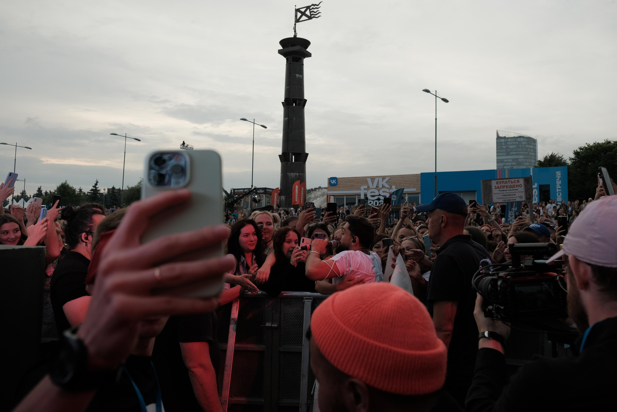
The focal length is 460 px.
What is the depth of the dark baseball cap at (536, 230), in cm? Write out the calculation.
Opposite edges: (525, 227), (550, 237)
Real size ≈ 24.0 cm
Size in pixels = √((550 - 525)² + (237 - 227)²) = 27 px
Depth = focal length × real size / size in pixels = 460 × 24.0 / 27 = 408.9 cm
